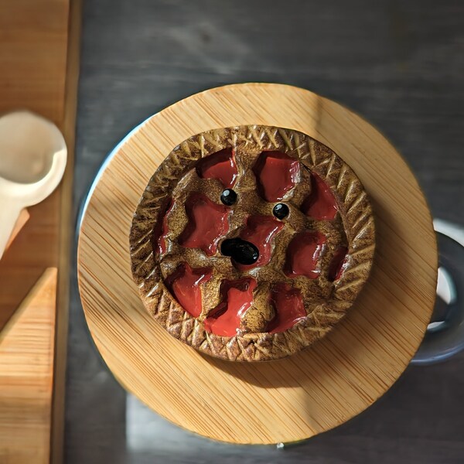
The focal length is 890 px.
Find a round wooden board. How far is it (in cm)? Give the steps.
Location: (301, 374)
Edges: (78, 260), (431, 303)
Apparent size = √((431 − 78)² + (303 − 260)²) = 356 px
Physical size ≈ 9.4 cm
Depth = focal length × physical size ÷ apparent size = 890 × 9.4 ÷ 356 = 23.5 cm
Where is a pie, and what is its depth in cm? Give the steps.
Location: (250, 241)
Edges: (137, 283), (366, 199)
Apparent size = √((366 − 137)² + (283 − 199)²) = 244 px
Physical size ≈ 6.3 cm
Depth = focal length × physical size ÷ apparent size = 890 × 6.3 ÷ 244 = 23.0 cm
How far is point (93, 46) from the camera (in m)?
0.31
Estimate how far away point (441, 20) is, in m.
0.31
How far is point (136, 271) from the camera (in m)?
0.23
